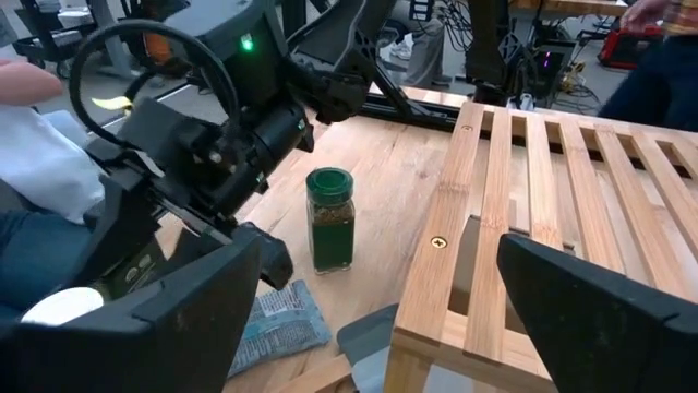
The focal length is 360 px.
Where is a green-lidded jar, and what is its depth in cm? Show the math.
Location: (328, 180)
Opposite edges: (308, 221), (353, 219)
Size in pixels = sqrt((353 - 308)^2 + (221 - 219)^2) = 45 px
True size ≈ 4.4 cm
Distance = focal length * true size / size in pixels = 360 * 4.4 / 45 = 35.2 cm
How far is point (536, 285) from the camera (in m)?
0.089
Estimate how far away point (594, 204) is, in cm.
20.2
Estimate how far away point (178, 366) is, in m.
0.065
